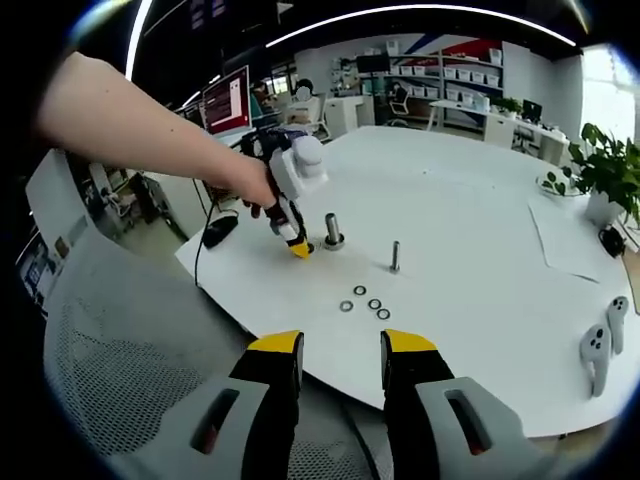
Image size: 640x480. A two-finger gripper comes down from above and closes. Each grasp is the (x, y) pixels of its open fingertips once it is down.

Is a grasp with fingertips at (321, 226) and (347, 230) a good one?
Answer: Yes

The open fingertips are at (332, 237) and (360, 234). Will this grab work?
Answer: No

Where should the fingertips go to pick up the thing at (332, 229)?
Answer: [[320, 230], [346, 227]]

